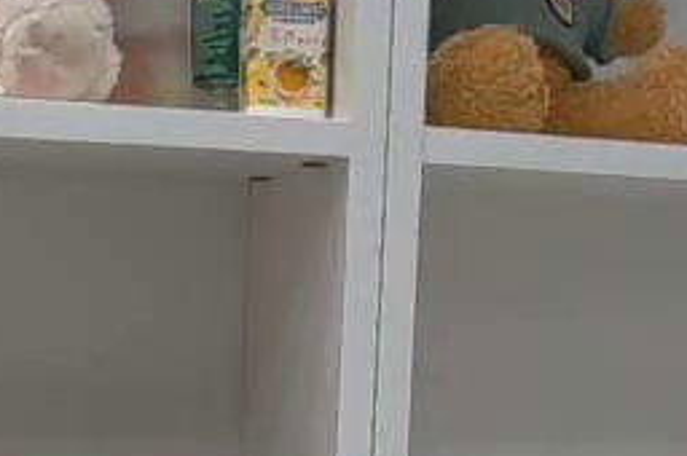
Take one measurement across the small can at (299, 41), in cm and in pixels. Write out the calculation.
Physical size ≈ 4.5 cm
Endpoints: (242, 41), (331, 41)
Size in the image = 331 - 242 = 89 px
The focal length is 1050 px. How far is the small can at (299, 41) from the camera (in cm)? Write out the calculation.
Depth = focal length · physical size / size in the image = 1050 · 4.5 / 89 = 53.1 cm
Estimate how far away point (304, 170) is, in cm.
59.7
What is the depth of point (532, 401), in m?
0.809
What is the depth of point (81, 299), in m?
0.726
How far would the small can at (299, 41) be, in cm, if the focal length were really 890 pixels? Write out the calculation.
Depth = focal length · physical size / size in the image = 890 · 4.5 / 89 = 45.0 cm
